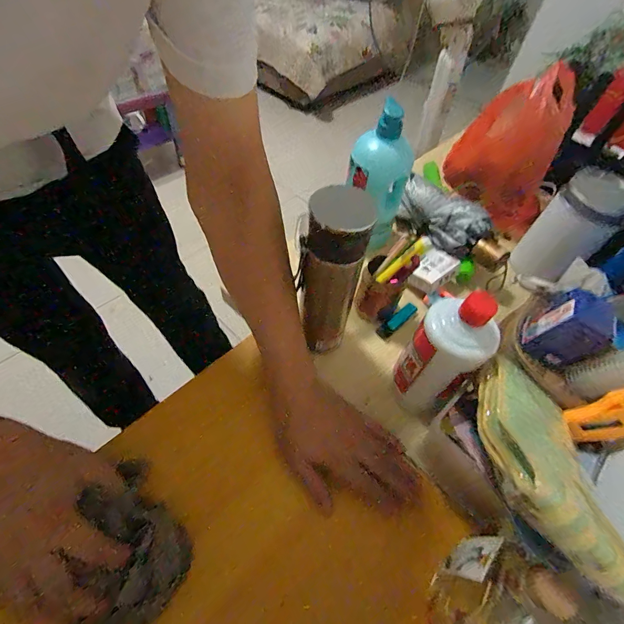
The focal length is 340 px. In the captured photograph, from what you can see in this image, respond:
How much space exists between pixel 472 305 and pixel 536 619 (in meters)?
0.261

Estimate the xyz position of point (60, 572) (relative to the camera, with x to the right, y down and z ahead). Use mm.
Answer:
(-209, 216, 284)

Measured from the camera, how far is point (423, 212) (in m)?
0.607

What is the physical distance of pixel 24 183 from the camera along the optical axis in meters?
0.410

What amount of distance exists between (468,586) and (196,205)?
0.452m

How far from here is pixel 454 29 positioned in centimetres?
102.0

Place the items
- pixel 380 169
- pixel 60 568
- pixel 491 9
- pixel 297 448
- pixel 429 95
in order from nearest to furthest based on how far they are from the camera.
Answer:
pixel 60 568 < pixel 297 448 < pixel 380 169 < pixel 491 9 < pixel 429 95

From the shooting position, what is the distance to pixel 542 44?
0.814 meters

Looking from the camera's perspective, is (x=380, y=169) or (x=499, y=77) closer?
(x=380, y=169)

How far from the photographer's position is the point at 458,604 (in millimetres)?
316

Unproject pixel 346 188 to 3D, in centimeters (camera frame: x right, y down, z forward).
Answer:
(5.4, -19.0, 52.5)

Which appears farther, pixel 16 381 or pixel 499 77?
pixel 499 77

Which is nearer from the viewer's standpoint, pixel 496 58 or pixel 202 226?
pixel 202 226

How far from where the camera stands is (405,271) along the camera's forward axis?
1.439 feet

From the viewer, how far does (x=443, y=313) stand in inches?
13.86

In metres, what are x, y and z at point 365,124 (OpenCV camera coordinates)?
(0.081, -0.282, 0.516)

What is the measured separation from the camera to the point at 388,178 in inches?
19.40

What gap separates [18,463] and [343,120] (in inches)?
22.87

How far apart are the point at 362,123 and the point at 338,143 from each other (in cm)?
4.6

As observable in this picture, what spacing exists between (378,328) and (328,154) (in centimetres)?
29.4

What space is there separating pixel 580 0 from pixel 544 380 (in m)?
0.799

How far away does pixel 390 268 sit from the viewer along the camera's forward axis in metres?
0.451

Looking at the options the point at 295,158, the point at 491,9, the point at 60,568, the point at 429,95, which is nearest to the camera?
the point at 60,568
